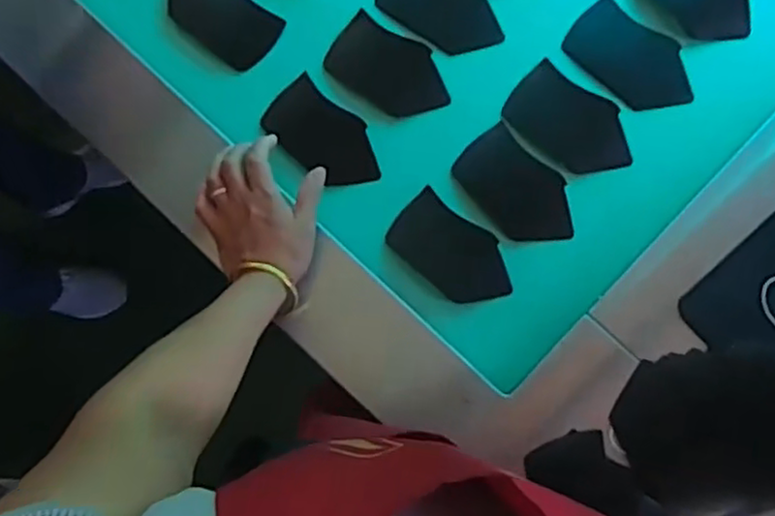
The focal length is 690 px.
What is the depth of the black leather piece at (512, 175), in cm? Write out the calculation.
Endpoints: (471, 143), (568, 239)
True size ≈ 13.2 cm
Apparent size = √((568 − 471)² + (239 − 143)²) = 136 px
Depth = focal length × true size / apparent size = 690 × 13.2 / 136 = 67.0 cm
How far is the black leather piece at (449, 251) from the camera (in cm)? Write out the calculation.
Endpoints: (404, 207), (506, 296)
True size ≈ 13.0 cm
Apparent size = √((506 − 404)² + (296 − 207)²) = 135 px
Depth = focal length × true size / apparent size = 690 × 13.0 / 135 = 66.4 cm
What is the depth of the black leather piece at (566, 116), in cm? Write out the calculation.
Endpoints: (514, 87), (631, 164)
True size ≈ 13.4 cm
Apparent size = √((631 − 514)² + (164 − 87)²) = 140 px
Depth = focal length × true size / apparent size = 690 × 13.4 / 140 = 66.0 cm
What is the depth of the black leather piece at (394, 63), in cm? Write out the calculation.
Endpoints: (340, 33), (448, 104)
True size ≈ 12.7 cm
Apparent size = √((448 − 340)² + (104 − 33)²) = 129 px
Depth = focal length × true size / apparent size = 690 × 12.7 / 129 = 67.9 cm
